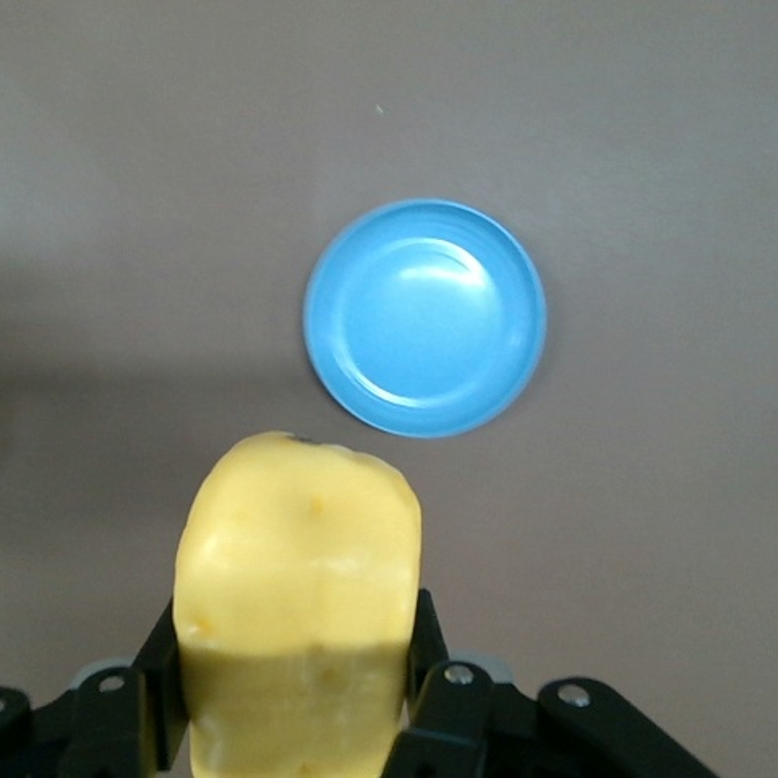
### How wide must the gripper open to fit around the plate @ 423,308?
20.1cm

